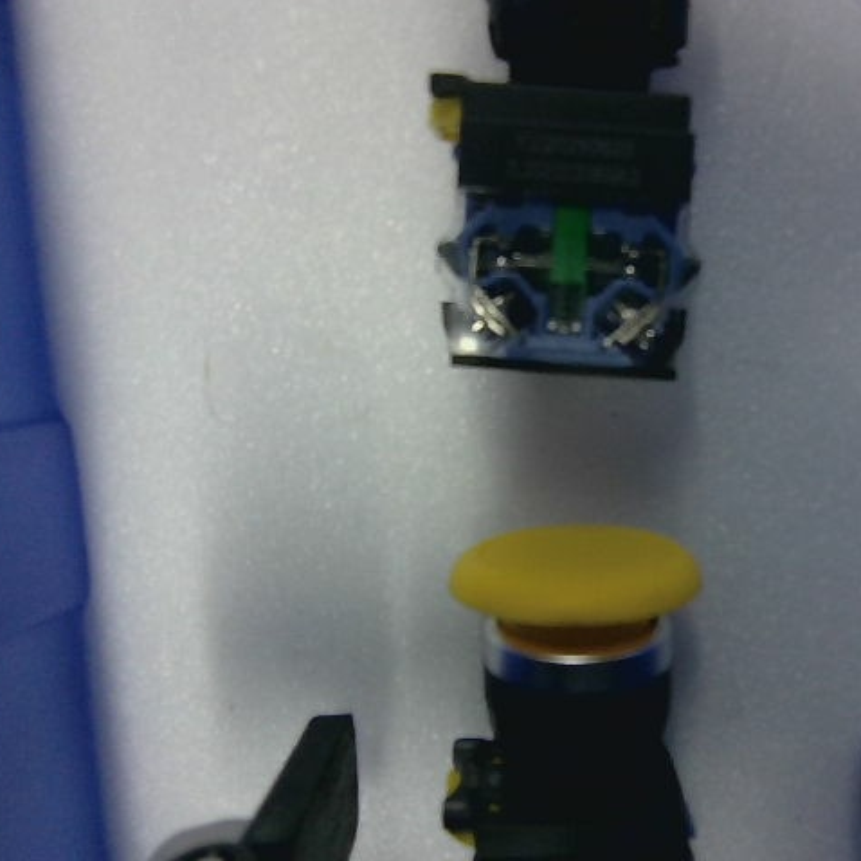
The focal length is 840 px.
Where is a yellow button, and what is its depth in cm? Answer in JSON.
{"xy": [575, 573], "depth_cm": 13.2}
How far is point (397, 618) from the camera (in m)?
0.153
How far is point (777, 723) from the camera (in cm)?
15.5
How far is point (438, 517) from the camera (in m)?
0.152
